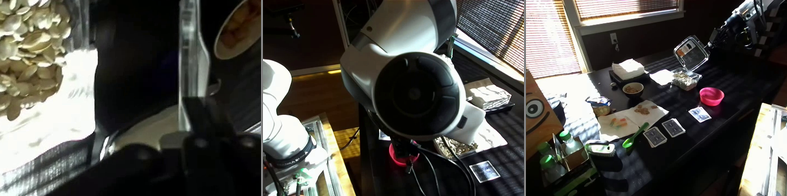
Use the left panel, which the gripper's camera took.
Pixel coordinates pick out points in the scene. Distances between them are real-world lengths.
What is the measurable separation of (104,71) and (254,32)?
23.6 centimetres

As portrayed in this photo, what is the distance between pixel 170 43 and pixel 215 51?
0.068 metres

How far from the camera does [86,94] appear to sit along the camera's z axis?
551mm

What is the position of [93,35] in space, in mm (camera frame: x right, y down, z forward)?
(-44, -73, 484)

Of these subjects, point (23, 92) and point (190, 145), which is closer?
point (190, 145)

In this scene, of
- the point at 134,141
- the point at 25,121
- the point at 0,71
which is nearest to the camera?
the point at 0,71

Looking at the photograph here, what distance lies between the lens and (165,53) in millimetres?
616

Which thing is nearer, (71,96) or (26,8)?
(26,8)

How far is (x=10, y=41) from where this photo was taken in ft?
1.189

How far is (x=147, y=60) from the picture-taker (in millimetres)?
598

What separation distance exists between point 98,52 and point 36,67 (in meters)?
0.118

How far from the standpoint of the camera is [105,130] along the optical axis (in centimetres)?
62.6

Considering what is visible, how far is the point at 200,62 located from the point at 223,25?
0.376m

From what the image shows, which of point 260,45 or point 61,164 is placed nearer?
point 61,164

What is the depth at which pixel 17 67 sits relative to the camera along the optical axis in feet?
1.313

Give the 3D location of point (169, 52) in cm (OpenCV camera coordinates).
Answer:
(5.8, -6.8, 61.4)

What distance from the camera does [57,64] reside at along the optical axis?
432 millimetres

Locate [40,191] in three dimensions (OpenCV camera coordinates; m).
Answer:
(-0.147, 0.151, 0.681)

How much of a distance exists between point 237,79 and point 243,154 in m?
0.770

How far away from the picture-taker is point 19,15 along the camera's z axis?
34.4cm

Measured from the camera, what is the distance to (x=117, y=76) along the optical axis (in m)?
0.575

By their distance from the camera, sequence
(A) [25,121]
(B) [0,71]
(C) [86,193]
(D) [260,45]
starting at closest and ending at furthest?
1. (C) [86,193]
2. (B) [0,71]
3. (A) [25,121]
4. (D) [260,45]

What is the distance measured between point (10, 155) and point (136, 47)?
0.223m
